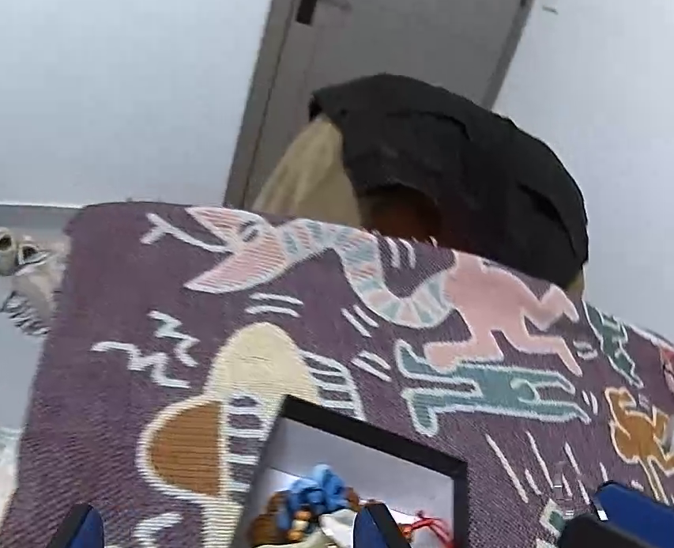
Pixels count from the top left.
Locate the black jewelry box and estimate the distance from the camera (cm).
x=427, y=460, 23.7 centimetres
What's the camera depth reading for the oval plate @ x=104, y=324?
I don't see an oval plate.
